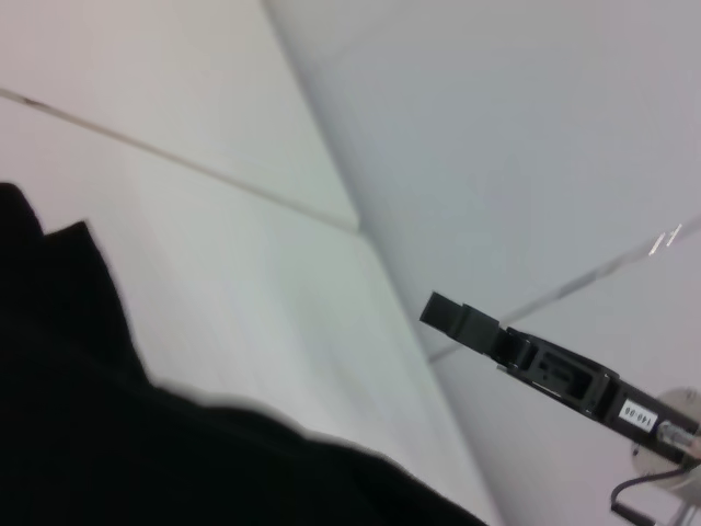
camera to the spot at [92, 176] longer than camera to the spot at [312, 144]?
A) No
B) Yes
A
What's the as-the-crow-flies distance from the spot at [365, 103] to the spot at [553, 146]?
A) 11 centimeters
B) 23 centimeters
B
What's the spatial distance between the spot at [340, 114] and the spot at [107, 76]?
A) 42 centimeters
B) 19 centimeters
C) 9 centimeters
A
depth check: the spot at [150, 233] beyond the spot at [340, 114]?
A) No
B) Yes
A
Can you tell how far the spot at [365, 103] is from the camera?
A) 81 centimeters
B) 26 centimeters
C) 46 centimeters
A
